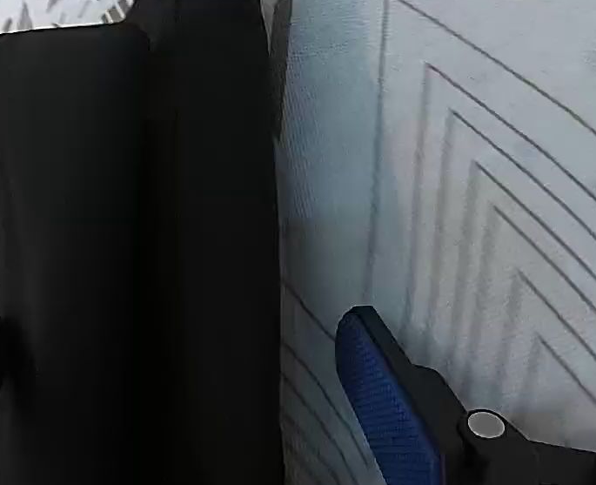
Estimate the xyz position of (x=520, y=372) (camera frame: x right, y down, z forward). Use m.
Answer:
(0.048, 0.027, 0.105)

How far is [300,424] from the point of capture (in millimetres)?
131

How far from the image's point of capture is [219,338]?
0.368 feet

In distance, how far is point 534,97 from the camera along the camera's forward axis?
111 millimetres

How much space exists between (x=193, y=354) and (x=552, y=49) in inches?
4.12

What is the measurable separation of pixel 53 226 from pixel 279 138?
0.225ft

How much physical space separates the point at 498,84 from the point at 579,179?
30 mm

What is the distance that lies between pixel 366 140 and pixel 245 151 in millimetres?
33

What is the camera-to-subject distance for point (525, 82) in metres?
0.112

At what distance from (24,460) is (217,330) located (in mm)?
52

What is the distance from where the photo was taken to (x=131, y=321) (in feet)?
0.371

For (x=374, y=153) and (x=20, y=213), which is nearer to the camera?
(x=20, y=213)

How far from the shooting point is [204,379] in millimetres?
110

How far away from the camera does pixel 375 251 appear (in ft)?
0.419

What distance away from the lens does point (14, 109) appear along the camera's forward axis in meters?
0.114

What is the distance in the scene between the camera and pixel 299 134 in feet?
0.476

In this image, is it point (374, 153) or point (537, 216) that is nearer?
point (537, 216)

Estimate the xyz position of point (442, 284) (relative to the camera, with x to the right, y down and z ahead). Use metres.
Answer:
(0.032, 0.010, 0.118)

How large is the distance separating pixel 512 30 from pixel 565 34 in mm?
13

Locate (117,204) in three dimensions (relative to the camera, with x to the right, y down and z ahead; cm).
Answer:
(-3.9, -0.8, 11.3)
